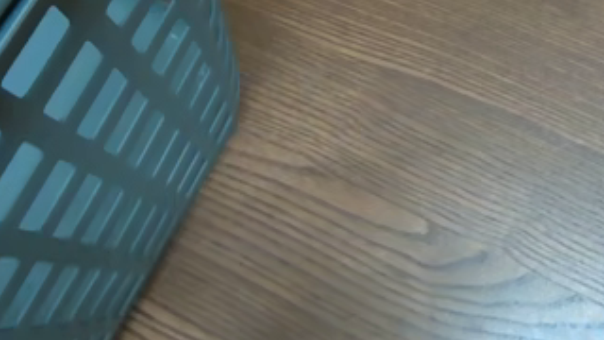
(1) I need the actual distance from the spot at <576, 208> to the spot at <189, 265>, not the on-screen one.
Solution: 24.8 cm
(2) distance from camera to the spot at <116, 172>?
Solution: 27.2 cm
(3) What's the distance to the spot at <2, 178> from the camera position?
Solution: 20.3 cm
